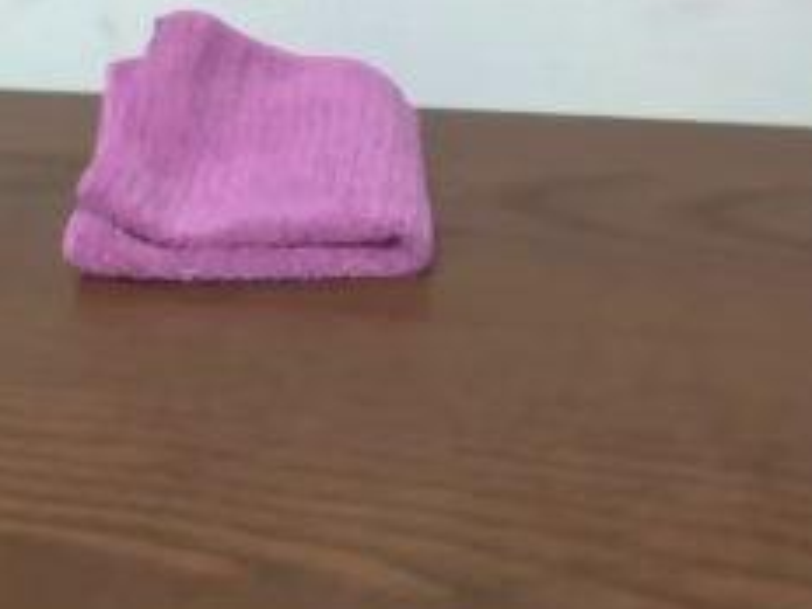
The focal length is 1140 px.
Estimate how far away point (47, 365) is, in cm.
42.6
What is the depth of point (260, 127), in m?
0.500
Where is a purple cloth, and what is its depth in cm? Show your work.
Position in the image: (260, 155)
Edge pixels: (96, 147), (421, 147)
Span in the image = 421 - 96 = 325 px
Physical span ≈ 13.8 cm
Depth = focal length × physical span / span in the image = 1140 × 13.8 / 325 = 48.4 cm
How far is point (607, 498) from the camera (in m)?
0.361
